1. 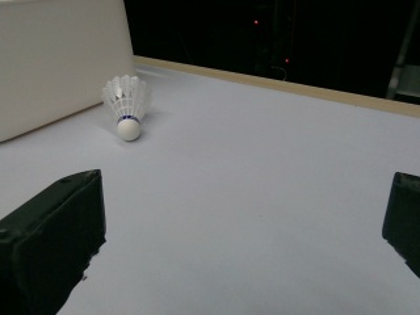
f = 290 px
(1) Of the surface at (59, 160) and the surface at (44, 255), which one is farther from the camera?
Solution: the surface at (59, 160)
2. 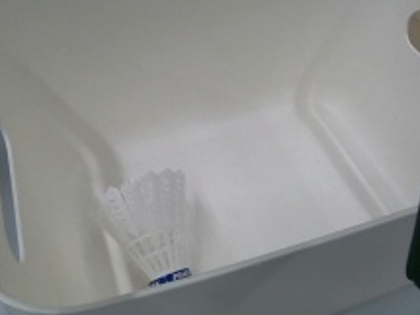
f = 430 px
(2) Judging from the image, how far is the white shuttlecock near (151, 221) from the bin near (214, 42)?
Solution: roughly 13.1 cm
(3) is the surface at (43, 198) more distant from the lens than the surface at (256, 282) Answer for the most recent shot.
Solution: yep
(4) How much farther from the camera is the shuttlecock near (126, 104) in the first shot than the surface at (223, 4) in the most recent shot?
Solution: 6.4 cm
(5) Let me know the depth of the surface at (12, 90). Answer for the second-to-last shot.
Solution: roughly 33.4 cm
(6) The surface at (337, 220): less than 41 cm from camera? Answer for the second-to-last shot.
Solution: yep
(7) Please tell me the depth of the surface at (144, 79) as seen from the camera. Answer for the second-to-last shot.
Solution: roughly 52.8 cm
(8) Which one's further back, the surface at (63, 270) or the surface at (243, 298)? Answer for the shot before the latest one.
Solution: the surface at (243, 298)
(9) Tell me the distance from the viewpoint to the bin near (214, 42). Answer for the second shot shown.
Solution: roughly 29.7 cm
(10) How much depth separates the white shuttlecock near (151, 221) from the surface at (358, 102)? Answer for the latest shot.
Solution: roughly 6.5 cm
